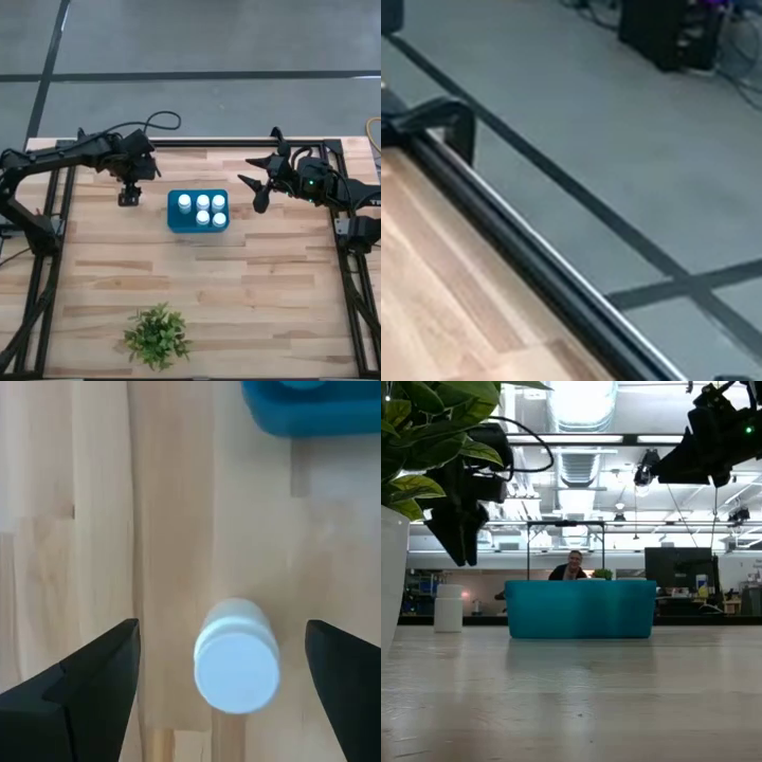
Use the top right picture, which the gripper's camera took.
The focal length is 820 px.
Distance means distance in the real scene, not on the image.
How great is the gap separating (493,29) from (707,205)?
1.753 metres

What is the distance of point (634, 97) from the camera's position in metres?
3.419

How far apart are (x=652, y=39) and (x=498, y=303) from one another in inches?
131.23

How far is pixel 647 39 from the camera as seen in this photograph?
3786mm

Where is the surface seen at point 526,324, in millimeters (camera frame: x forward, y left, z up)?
(512, 29, -84)

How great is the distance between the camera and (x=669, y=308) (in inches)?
83.40

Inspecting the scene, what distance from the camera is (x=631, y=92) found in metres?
3.474

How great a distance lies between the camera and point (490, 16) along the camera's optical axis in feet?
13.617

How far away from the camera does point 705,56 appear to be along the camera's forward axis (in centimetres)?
373.6

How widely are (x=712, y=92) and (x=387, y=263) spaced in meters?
3.175

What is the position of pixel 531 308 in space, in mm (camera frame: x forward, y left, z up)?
(527, 27, -77)

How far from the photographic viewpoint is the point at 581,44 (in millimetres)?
3968

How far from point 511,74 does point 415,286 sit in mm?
2986

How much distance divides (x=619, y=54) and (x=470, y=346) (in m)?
3.489

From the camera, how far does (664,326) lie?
2.045 meters

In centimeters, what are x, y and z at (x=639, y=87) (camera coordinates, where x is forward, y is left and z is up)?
(354.4, -27.2, 42.3)

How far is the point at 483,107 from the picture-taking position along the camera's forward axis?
312.0 cm

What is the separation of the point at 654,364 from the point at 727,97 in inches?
127.06
